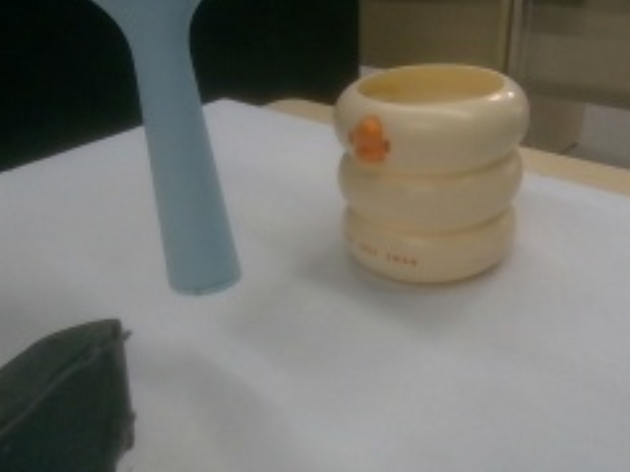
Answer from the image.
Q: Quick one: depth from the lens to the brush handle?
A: 0.216 m
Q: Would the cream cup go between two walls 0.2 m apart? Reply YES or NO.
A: YES
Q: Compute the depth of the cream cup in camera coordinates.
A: 0.279 m
